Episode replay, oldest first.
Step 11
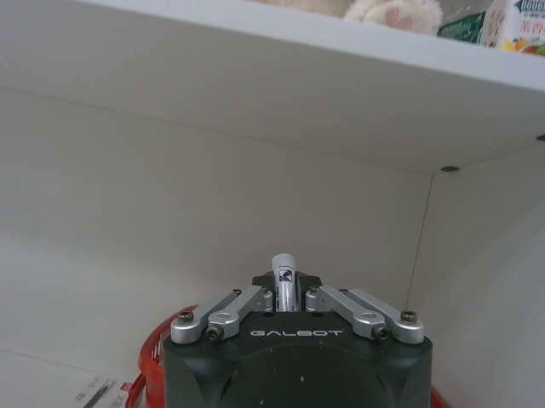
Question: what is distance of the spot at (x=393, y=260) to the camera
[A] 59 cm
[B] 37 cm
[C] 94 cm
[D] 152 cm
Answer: [B] 37 cm

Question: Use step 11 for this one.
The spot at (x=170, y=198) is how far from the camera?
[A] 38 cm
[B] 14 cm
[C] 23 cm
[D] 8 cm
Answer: [A] 38 cm

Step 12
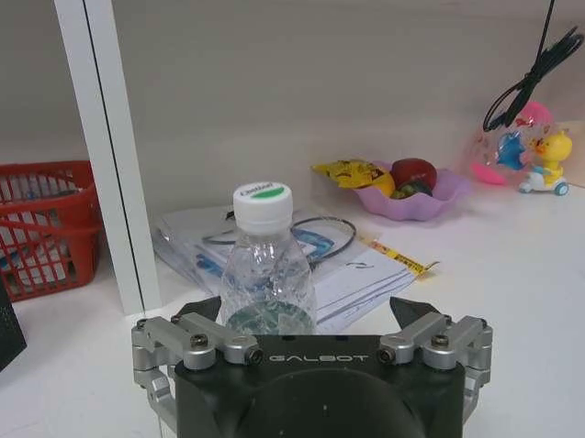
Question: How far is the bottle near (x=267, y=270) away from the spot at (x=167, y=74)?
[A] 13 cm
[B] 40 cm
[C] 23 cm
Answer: [B] 40 cm

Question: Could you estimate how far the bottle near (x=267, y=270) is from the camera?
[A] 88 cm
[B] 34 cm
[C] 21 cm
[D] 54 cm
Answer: [C] 21 cm

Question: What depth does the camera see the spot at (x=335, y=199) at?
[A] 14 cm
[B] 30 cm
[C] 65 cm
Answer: [C] 65 cm

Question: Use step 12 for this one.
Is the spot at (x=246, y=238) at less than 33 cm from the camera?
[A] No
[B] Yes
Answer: [B] Yes

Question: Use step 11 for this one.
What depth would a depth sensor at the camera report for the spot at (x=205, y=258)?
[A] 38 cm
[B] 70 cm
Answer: [A] 38 cm

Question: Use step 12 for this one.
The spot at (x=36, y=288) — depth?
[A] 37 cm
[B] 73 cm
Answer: [A] 37 cm

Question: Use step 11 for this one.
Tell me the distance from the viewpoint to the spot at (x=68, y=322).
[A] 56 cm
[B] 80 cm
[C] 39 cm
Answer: [C] 39 cm

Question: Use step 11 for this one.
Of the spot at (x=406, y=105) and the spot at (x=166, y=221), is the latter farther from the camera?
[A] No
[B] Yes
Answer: [B] Yes

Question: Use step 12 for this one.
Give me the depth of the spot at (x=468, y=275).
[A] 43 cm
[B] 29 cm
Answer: [A] 43 cm

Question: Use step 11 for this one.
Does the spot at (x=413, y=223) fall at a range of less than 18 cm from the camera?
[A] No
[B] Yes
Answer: [A] No

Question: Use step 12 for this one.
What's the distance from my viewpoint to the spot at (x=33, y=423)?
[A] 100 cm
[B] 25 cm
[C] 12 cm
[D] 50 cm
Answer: [B] 25 cm

